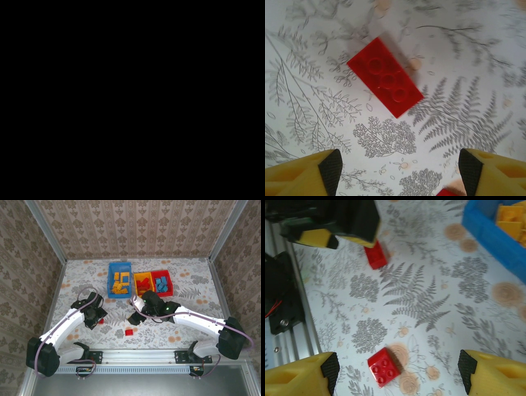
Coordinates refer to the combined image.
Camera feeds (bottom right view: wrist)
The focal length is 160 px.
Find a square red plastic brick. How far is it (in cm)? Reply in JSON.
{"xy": [383, 368], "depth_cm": 22.7}
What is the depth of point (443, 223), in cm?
31.7
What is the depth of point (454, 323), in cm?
24.4
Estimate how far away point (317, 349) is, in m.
0.281
